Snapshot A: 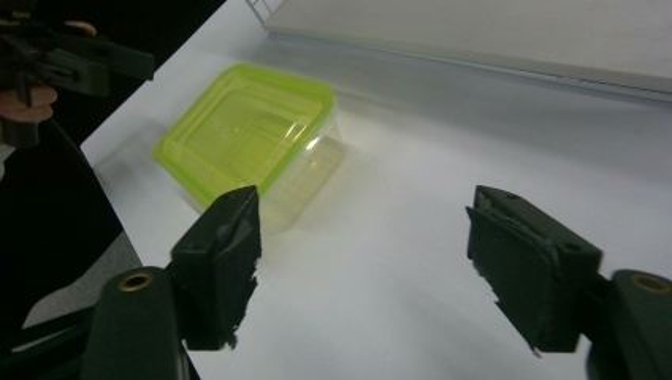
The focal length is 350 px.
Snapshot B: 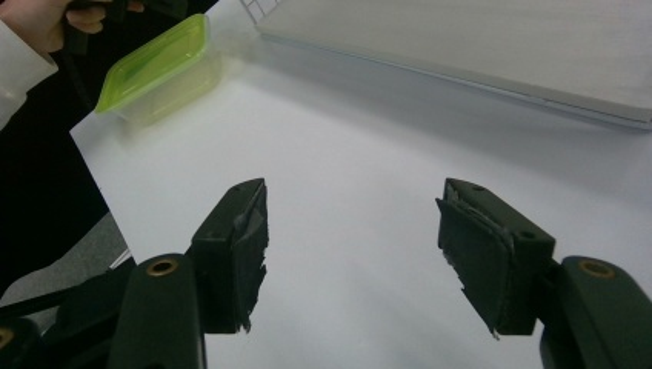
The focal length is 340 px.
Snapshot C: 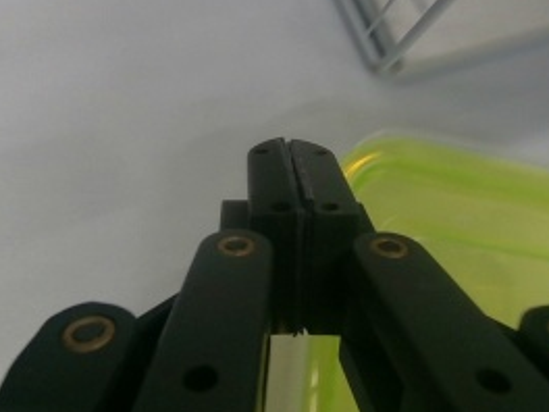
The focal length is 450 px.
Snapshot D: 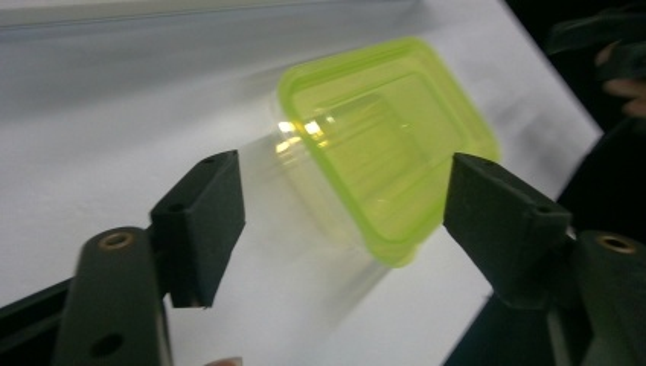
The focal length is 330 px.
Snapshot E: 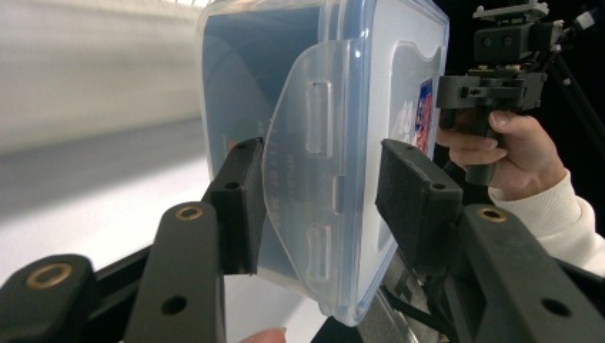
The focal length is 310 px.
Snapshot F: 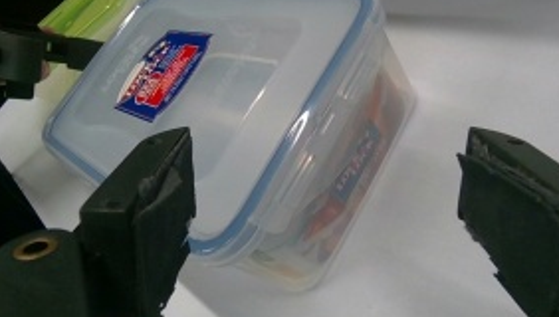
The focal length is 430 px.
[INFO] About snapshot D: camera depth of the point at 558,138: 41.2 centimeters.
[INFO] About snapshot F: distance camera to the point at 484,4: 21.3 centimeters.
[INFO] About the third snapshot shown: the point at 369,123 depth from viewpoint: 17.8 centimeters.
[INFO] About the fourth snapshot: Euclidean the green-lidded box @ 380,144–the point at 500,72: 25.7 centimeters.
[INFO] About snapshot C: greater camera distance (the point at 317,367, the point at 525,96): The point at 525,96.
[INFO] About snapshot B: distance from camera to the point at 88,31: 38.5 centimeters.
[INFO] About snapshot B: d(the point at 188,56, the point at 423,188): 29.3 centimeters.
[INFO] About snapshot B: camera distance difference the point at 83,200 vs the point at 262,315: 94.5 centimeters.
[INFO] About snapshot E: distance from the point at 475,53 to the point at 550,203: 16.6 centimeters.
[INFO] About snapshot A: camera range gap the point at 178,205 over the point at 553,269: 25.1 centimeters.
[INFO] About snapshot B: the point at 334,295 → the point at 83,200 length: 127.8 centimeters.
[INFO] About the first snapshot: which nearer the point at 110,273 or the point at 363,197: The point at 363,197.
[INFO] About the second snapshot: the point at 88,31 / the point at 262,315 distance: 39.1 centimeters.
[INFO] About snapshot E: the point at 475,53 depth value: 30.5 centimeters.
